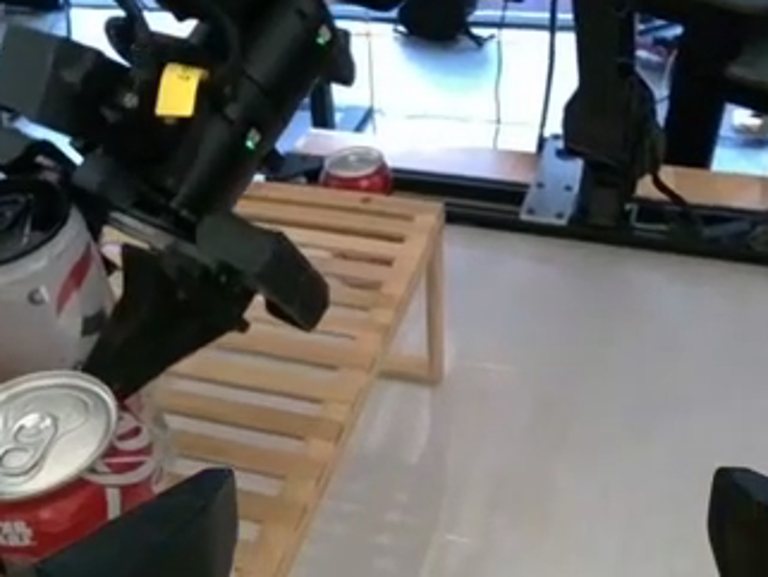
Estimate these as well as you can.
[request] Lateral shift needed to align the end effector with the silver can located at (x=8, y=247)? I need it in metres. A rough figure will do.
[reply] 0.15 m left, more or less.
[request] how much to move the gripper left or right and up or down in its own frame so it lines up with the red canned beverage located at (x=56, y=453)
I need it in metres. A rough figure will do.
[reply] Shift 0.11 m left and 0.05 m down.
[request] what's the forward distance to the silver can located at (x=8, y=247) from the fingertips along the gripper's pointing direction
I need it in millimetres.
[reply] Around 178 mm to go.
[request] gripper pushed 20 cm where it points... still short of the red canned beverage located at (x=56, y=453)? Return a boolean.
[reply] False
